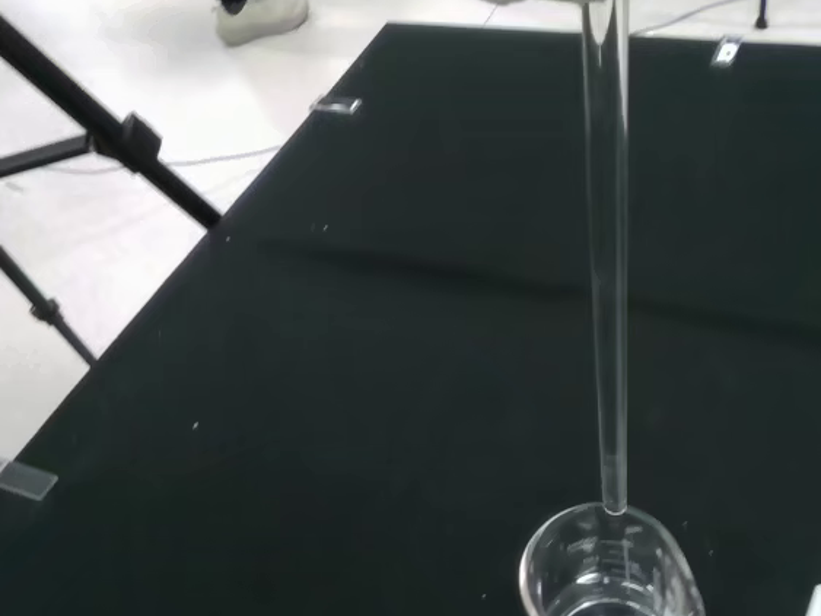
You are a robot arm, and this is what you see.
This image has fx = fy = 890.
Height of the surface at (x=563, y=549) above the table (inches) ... 2.9
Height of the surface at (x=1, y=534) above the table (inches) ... 0.0
